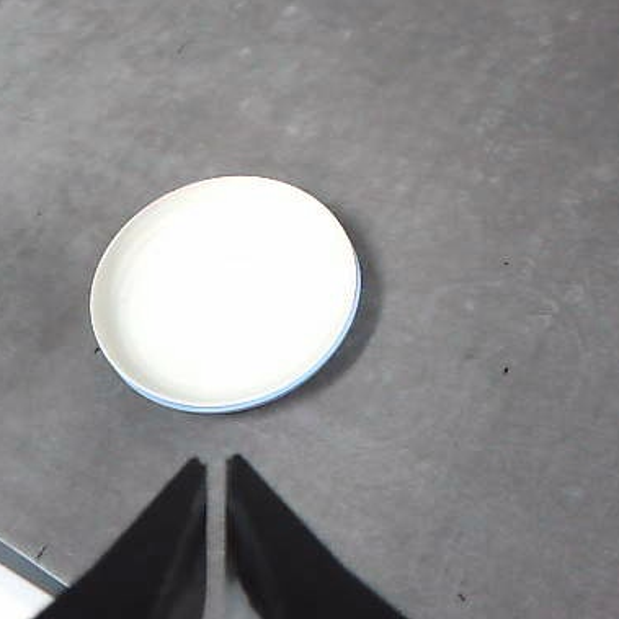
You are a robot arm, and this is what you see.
[request] width of the white plate?
1: 196 mm 2: 321 mm
[reply] 1: 196 mm
[request] What's the camera depth reading for the white plate?
1: 364 mm 2: 559 mm
[reply] 2: 559 mm
